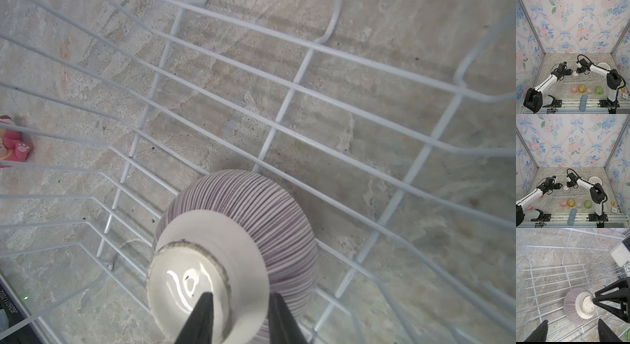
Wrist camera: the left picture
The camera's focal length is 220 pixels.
- Please tell me how far I should go up or down in the tool frame to center on the bowl at [248, 215]. Measure in mm. No need to be exact. Tell me briefly.
- Moving 23mm up aligns it.
- From the tips of the fingers, how far forward along the approach axis is the bowl at [248, 215] (mm)? No need to be exact. Tell me briefly.
- About 30mm, forward only.
